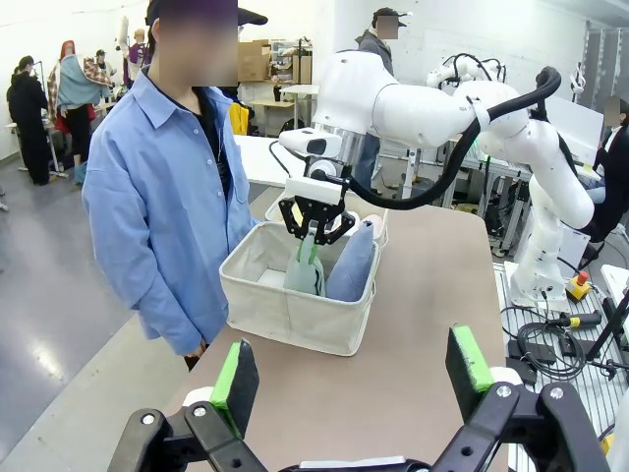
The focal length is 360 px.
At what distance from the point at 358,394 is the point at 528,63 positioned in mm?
4653

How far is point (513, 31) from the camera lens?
133.36 inches

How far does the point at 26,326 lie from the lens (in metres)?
1.719

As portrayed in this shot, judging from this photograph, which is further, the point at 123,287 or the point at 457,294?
the point at 457,294

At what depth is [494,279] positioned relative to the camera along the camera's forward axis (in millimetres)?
880

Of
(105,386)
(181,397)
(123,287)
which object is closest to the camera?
(181,397)

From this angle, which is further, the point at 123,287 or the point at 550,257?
the point at 550,257

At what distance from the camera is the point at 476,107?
492 millimetres

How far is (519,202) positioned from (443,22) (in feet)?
8.882

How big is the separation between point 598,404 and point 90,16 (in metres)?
6.386

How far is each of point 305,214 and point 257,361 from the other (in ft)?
0.982

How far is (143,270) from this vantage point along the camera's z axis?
722 mm

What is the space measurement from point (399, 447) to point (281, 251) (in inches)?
20.40

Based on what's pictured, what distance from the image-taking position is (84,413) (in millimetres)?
1305

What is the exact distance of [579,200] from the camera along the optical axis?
758 millimetres

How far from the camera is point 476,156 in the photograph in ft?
8.287

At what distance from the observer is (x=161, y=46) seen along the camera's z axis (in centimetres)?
56.2

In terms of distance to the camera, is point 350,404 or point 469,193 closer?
point 350,404

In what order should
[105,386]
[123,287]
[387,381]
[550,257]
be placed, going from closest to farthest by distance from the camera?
[387,381] < [123,287] < [550,257] < [105,386]

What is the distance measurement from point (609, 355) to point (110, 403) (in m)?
2.021

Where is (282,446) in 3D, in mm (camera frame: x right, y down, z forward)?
(-49, 331, 504)

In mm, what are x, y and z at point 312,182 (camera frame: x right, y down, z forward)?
(-2, -77, 468)

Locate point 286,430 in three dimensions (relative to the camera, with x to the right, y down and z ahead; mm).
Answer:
(-44, 314, 532)
